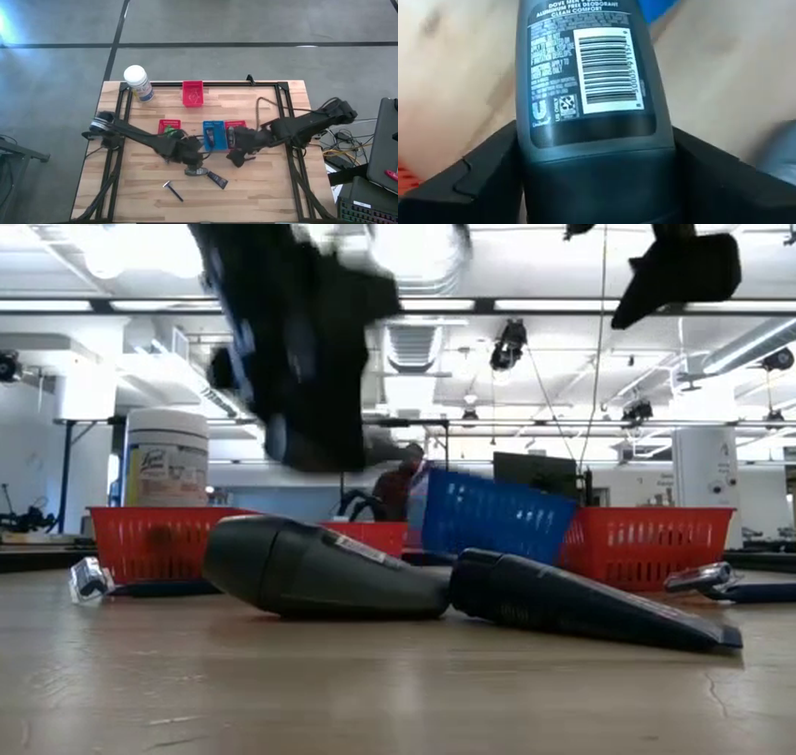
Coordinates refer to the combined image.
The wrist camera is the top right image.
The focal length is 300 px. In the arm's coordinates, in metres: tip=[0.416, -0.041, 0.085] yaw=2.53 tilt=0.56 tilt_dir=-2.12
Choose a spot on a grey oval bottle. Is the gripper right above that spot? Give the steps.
Grey oval bottle: pixel (588, 51)
Going straight down, the gripper lands at: (591, 134)
Gap right in the image ≈ -0.002 m
Gap up in the image ≈ 0.020 m
Image right, in the arm's axes = (cos(yaw), sin(yaw)) = (cos(2.53), sin(2.53)) = (-0.819, 0.574)
Image up, in the arm's axes = (-sin(yaw), cos(yaw)) = (-0.574, -0.819)
Move = gap right × image right + gap up × image up = -0.002 × (-0.819, 0.574) + 0.020 × (-0.574, -0.819) = (-0.010, -0.018) m
New position = tip + move = (0.416, -0.041) + (-0.010, -0.018) = (0.406, -0.059) m
Length of the move = √((-0.010)² + (-0.018)²) = 0.021 m
Lined up (within 0.02 m)? 0.021 ≥ 0.02, so no
